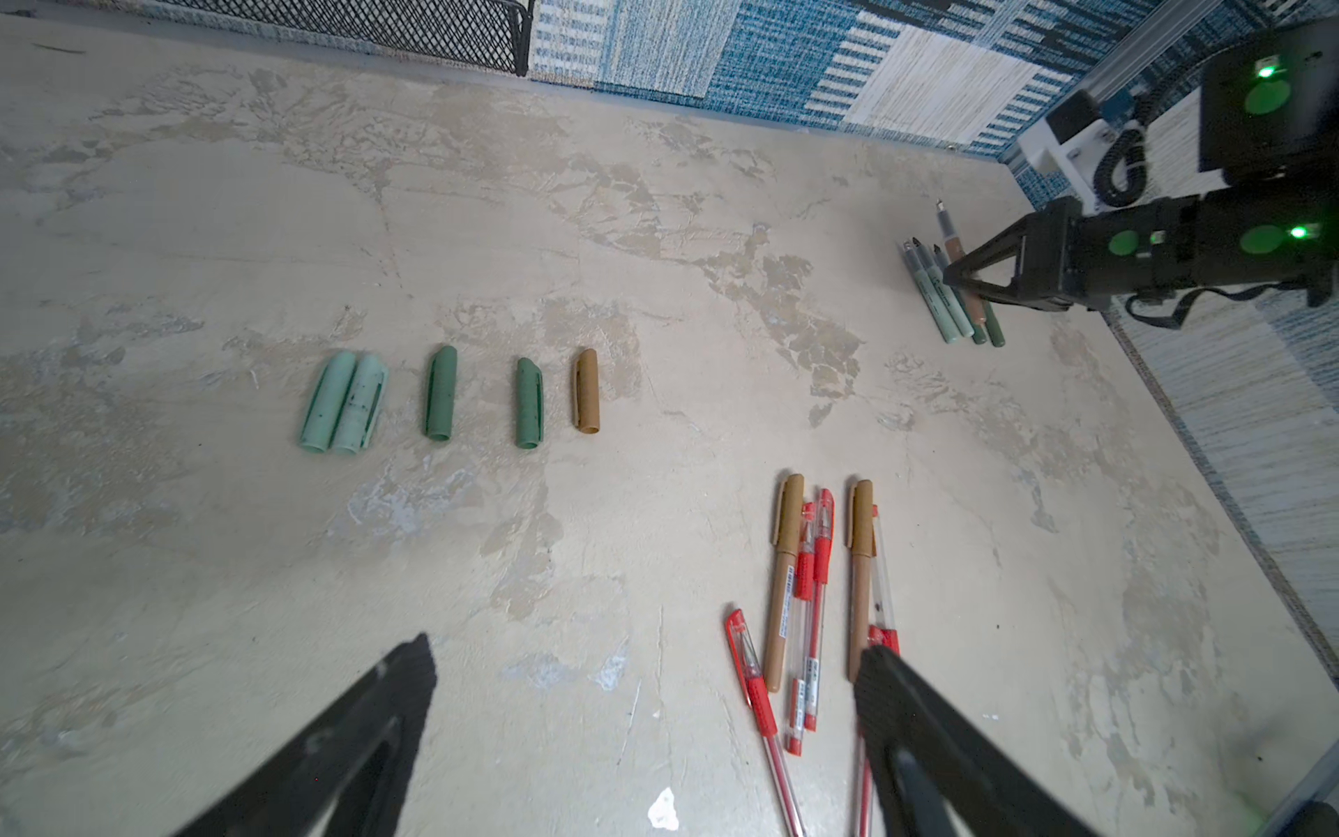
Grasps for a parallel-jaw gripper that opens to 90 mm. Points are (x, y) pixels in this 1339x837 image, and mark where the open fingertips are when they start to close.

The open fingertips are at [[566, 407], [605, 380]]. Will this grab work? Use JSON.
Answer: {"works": false, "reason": "slips"}

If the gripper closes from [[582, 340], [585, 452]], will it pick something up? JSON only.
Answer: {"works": true}

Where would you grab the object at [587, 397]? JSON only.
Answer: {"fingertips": [[561, 392], [611, 395]]}

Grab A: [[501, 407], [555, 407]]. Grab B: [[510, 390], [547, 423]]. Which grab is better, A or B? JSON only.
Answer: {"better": "A", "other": "slips"}

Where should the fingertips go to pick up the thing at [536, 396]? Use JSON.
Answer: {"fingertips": [[499, 405], [557, 406]]}

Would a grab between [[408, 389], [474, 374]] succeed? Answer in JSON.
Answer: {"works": true}

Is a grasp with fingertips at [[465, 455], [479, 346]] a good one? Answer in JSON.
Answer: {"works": false, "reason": "misses"}

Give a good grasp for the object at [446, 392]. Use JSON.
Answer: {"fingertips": [[407, 393], [474, 397]]}

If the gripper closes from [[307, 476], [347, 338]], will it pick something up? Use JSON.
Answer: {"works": true}

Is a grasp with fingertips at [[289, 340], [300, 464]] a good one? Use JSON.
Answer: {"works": false, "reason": "slips"}

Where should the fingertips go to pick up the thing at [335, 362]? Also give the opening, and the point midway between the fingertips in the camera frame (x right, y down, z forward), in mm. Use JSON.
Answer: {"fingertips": [[335, 482], [351, 337]], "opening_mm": 88, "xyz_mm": [-177, 1, 278]}

